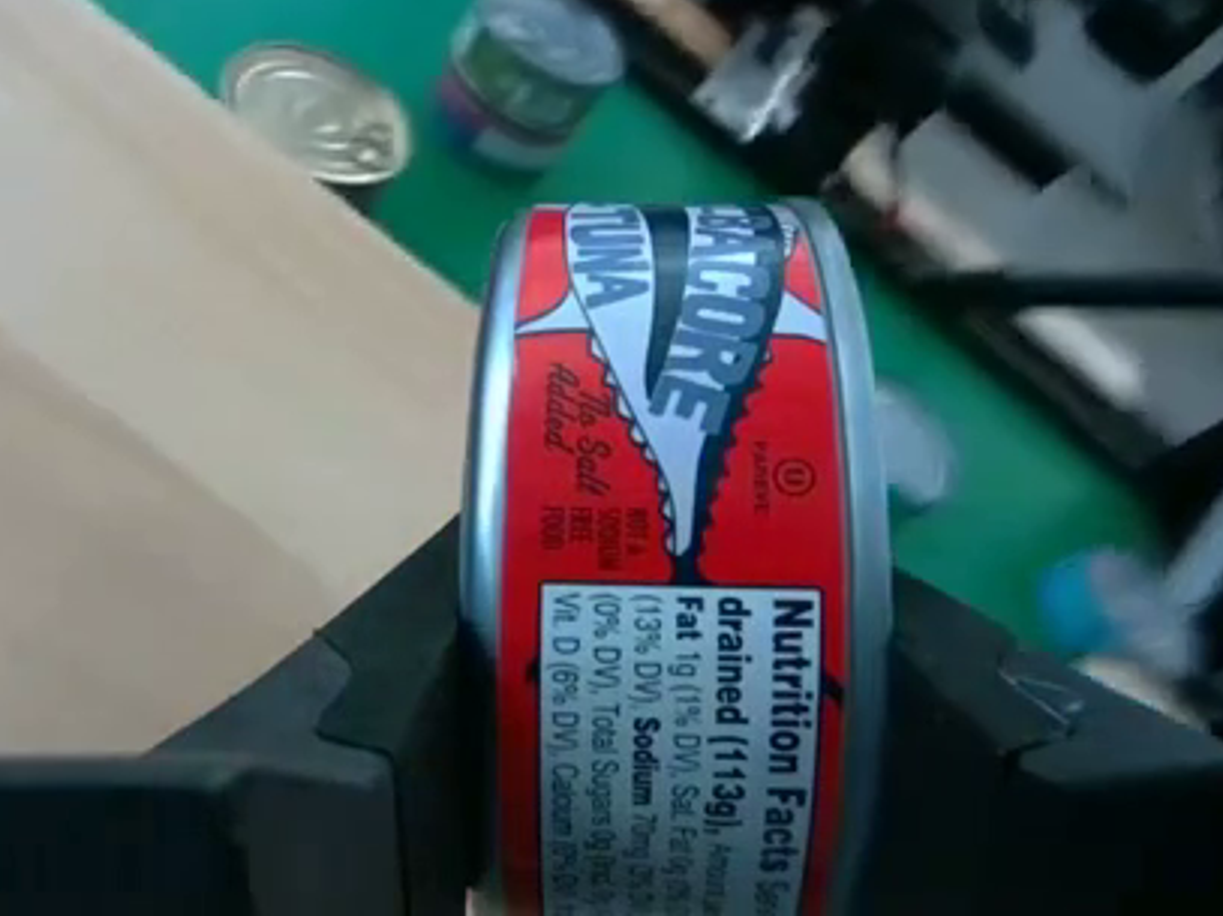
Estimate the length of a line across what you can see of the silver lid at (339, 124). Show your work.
Real size: about 8.4 cm
Endpoints: (247, 52), (399, 171)
Size in the image = sqrt((399 - 247)^2 + (171 - 52)^2) = 193 px
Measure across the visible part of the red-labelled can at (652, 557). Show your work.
Real size: about 3.3 cm
Endpoints: (464, 557), (887, 557)
Size in the image = 887 - 464 = 423 px
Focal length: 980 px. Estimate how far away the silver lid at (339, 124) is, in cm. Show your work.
Distance = focal length * real size / size in the image = 980 * 8.4 / 193 = 42.7 cm
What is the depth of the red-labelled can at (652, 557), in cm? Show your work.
Distance = focal length * real size / size in the image = 980 * 3.3 / 423 = 7.6 cm
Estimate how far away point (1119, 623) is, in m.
0.53
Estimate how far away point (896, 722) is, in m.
0.07
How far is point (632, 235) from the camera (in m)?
0.09
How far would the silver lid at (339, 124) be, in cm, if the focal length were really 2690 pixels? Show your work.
Distance = focal length * real size / size in the image = 2690 * 8.4 / 193 = 117.1 cm
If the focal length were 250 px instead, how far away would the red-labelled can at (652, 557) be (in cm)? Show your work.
Distance = focal length * real size / size in the image = 250 * 3.3 / 423 = 2.0 cm
